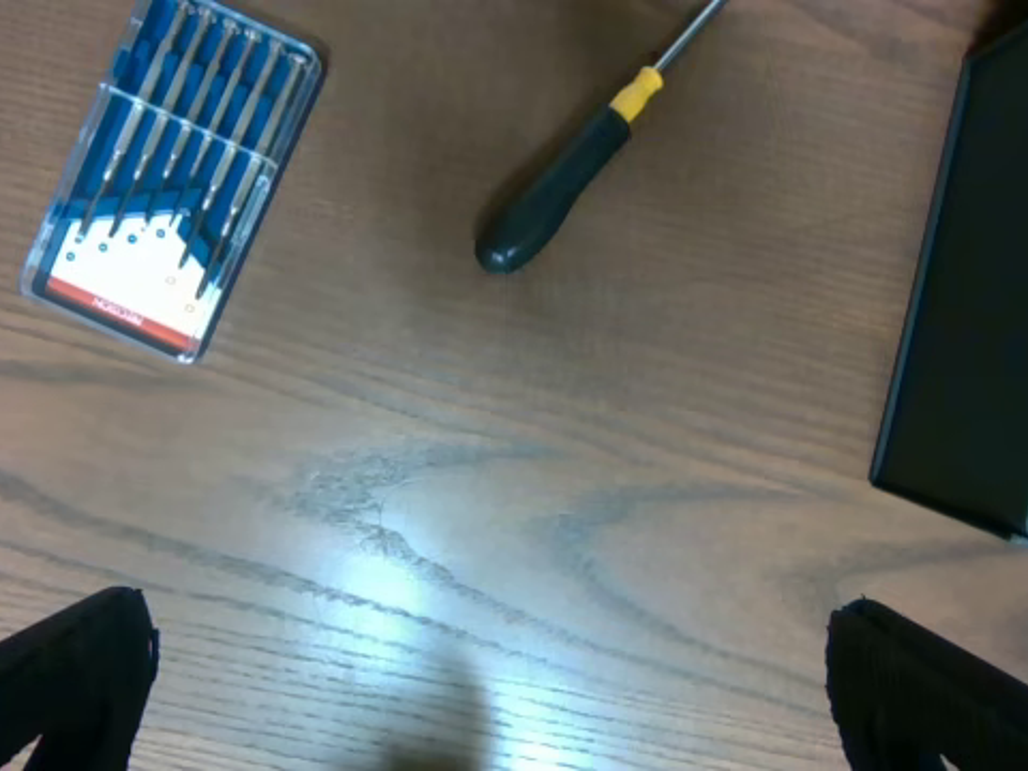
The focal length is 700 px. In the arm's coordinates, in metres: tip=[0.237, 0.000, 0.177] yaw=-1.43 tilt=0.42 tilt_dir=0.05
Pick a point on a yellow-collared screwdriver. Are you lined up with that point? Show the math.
Yellow-collared screwdriver: pixel (521, 228)
Where the gripper would land: (473, 453)
Gap right in the picture: about 0.017 m
Gap up in the picture: about 0.087 m
Picture right, in the arm's axes = (cos(yaw), sin(yaw)) = (cos(-1.43), sin(-1.43)) = (0.140, -0.990)
Picture up, in the arm's axes = (-sin(yaw), cos(yaw)) = (0.990, 0.140)
Move = gap right * picture right + gap up * picture up = 0.017 * (0.140, -0.990) + 0.087 * (0.990, 0.140) = (0.089, -0.005) m
Target = tip + move = (0.237, 0.000) + (0.089, -0.005) = (0.326, -0.005) m
Length of the move = sqrt(0.089^2 + (-0.005)^2) = 0.089 m
Lined up (within 0.02 m)? 0.089 >= 0.02, so no
